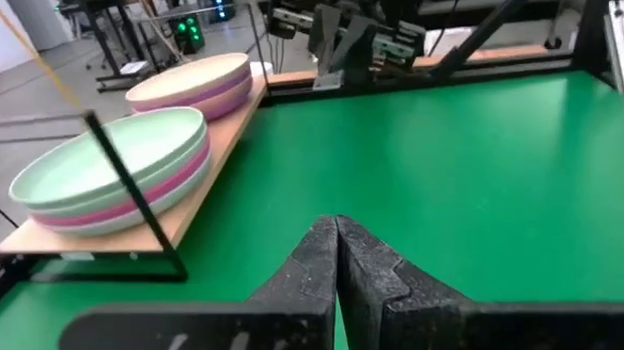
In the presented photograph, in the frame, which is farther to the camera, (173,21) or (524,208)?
(173,21)

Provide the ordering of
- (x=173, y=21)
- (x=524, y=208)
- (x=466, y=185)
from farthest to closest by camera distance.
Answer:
(x=173, y=21) > (x=466, y=185) > (x=524, y=208)

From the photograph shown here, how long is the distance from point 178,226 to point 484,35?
523 mm

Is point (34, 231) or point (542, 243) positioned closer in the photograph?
point (542, 243)

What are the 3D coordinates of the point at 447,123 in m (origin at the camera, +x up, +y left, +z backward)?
(0.072, -0.188, -0.486)

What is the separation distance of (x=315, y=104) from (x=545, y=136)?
0.35 metres

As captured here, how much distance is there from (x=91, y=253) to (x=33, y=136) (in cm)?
374.4

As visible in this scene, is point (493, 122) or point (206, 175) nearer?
point (206, 175)

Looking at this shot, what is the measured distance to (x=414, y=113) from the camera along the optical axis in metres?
0.53

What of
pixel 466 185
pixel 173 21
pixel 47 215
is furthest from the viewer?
pixel 173 21

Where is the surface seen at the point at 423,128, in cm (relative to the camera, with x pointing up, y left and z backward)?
(6.5, -15.5, -48.6)

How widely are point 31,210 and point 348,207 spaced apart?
0.30 meters

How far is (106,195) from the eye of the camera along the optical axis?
286 millimetres

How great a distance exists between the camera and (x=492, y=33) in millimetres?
537

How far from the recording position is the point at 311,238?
89 millimetres

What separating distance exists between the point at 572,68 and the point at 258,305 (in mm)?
691

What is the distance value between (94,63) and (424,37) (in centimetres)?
556.5

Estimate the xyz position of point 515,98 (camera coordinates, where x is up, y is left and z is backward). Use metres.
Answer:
(0.112, -0.299, -0.513)

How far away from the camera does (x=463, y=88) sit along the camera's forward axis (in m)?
0.57

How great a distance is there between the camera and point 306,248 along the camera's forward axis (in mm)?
82

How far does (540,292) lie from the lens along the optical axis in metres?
0.26

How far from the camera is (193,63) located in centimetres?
59.7

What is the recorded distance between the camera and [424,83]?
596 mm
